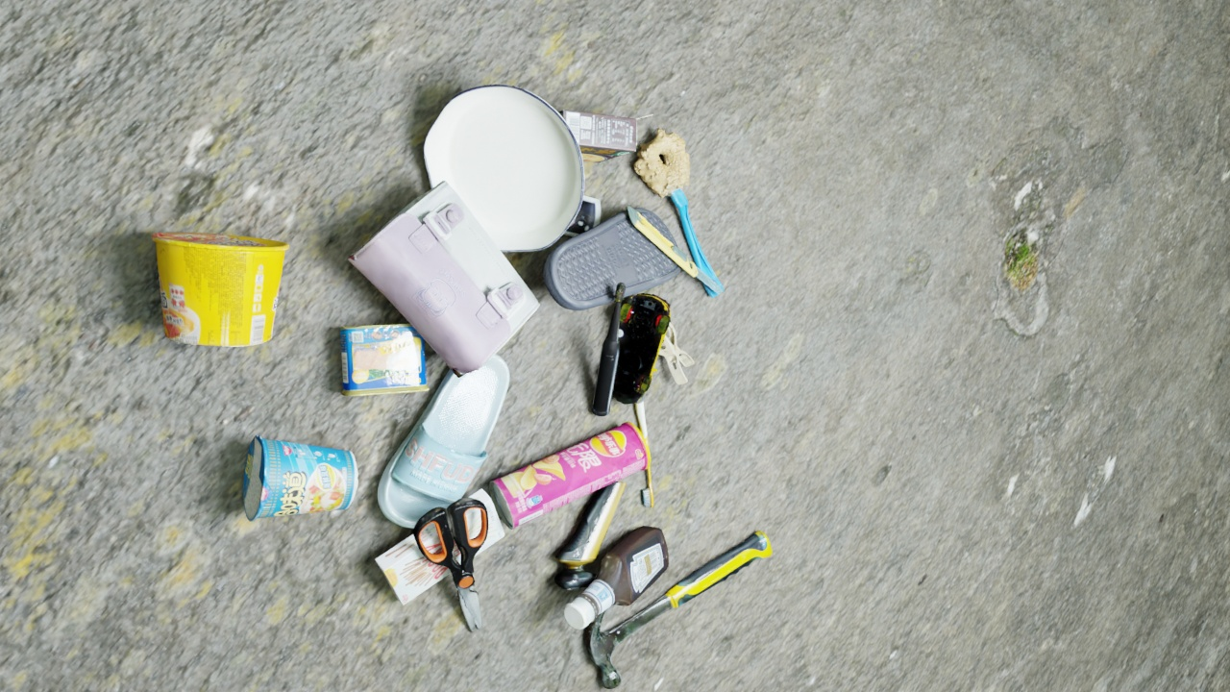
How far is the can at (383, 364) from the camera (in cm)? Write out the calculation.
Edges: (341, 359), (425, 359)
True size across the view: about 10.3 cm
Apparent size = 425 - 341 = 84 px
Focal length: about 880 px
Depth = focal length * true size / apparent size = 880 * 10.3 / 84 = 107.9 cm
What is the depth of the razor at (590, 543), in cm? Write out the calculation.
Edges: (605, 487), (568, 590)
True size across the view: about 15.1 cm
Apparent size = sqrt((605 - 568)^2 + (590 - 487)^2) = 109 px
Depth = focal length * true size / apparent size = 880 * 15.1 / 109 = 121.9 cm
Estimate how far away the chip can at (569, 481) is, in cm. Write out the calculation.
Edges: (498, 508), (645, 442)
True size across the view: about 21.6 cm
Apparent size = sqrt((645 - 498)^2 + (508 - 442)^2) = 161 px
Depth = focal length * true size / apparent size = 880 * 21.6 / 161 = 118.1 cm
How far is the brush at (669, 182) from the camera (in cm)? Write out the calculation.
Edges: (662, 129), (707, 293)
True size across the view: about 24.2 cm
Apparent size = sqrt((707 - 662)^2 + (293 - 129)^2) = 170 px
Depth = focal length * true size / apparent size = 880 * 24.2 / 170 = 125.3 cm
